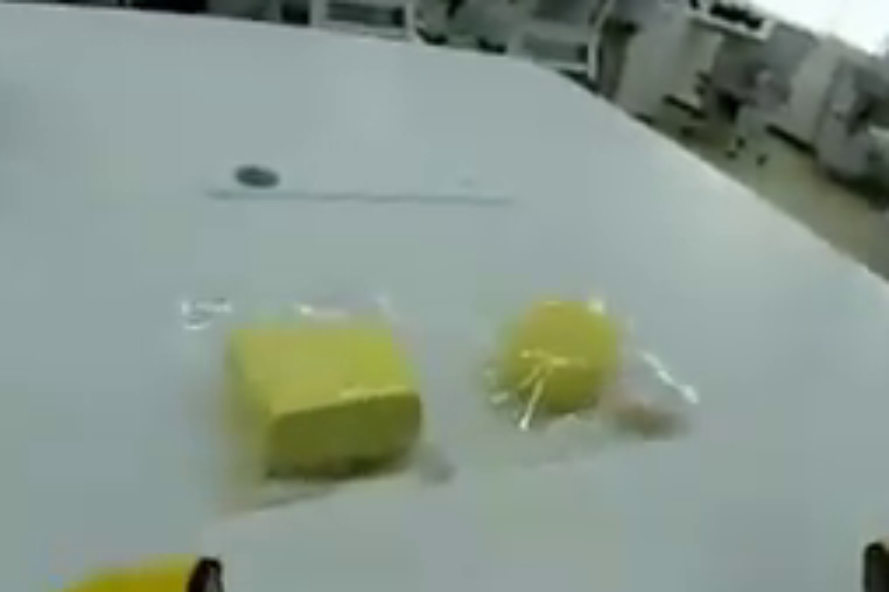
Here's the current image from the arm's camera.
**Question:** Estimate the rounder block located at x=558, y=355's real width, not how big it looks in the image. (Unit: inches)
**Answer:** approx. 3.0 inches

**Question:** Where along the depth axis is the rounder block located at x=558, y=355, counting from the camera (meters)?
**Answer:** approx. 0.432 meters

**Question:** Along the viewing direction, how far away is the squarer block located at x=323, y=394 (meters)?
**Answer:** approx. 0.333 meters

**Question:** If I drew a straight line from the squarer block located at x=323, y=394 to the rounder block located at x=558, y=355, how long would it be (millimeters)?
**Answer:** approx. 149 millimeters

